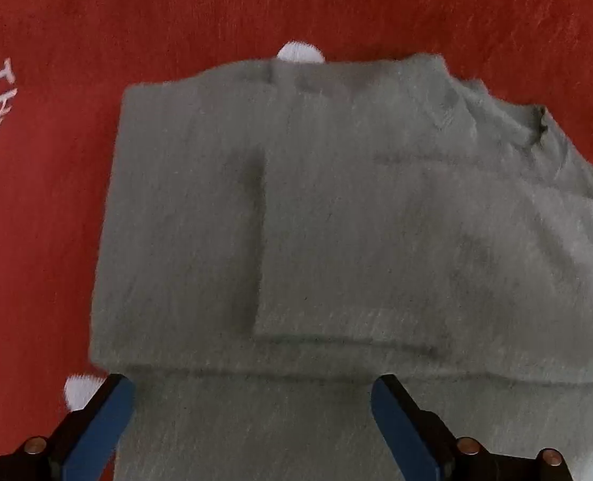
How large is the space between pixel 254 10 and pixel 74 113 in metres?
0.14

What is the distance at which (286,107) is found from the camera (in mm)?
168

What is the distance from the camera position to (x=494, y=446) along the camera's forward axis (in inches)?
4.37

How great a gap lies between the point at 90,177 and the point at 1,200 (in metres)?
0.08

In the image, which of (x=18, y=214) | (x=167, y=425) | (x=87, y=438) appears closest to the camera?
(x=87, y=438)

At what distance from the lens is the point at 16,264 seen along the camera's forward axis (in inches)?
5.48

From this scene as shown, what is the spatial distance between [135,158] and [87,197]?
41 mm

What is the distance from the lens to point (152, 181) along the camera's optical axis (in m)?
0.15

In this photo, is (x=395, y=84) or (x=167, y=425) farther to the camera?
(x=395, y=84)

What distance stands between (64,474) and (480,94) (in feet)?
0.92

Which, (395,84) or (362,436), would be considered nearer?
(362,436)

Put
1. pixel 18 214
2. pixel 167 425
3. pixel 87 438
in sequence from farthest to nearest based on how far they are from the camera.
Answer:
pixel 18 214
pixel 167 425
pixel 87 438

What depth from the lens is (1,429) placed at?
10.1 centimetres

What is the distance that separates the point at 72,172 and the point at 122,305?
0.343ft

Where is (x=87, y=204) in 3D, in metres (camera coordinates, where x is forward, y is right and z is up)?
(0.158, -0.116, 0.024)

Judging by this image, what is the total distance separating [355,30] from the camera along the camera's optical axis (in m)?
0.18

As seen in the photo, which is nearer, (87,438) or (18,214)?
(87,438)

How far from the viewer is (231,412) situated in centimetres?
11.5

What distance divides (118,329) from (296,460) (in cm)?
9.3

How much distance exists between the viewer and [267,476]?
4.16 inches

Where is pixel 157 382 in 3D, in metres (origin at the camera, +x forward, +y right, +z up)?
(0.119, -0.057, -0.059)

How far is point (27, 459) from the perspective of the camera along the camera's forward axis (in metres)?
0.05

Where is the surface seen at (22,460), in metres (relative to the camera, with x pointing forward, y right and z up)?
(0.046, -0.068, -0.053)
